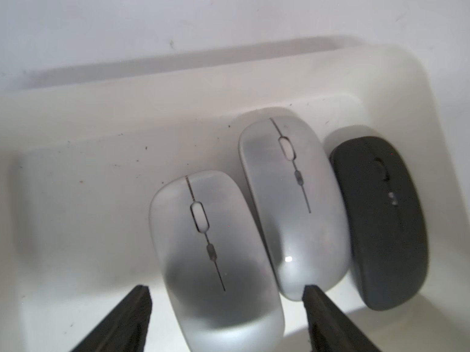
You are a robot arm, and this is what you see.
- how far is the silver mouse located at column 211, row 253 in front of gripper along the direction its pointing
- 1.6 cm.
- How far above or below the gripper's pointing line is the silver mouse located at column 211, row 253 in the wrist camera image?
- Up 0.7 cm.
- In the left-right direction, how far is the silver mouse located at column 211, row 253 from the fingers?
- Left 0.9 cm.
